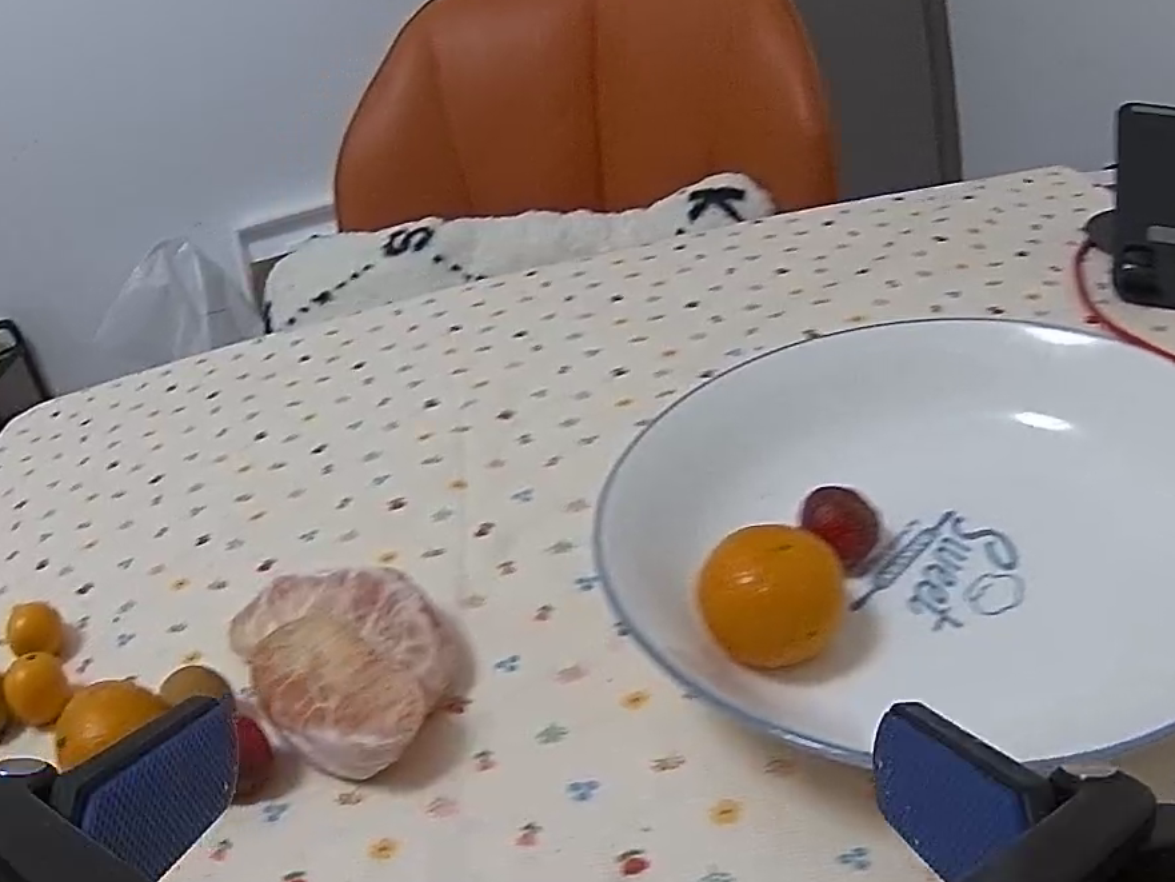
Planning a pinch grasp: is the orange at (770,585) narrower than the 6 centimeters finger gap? Yes.
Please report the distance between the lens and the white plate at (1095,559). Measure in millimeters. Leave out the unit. 268
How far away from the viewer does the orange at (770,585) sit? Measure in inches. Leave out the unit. 9.9
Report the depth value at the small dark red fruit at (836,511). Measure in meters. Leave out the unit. 0.285
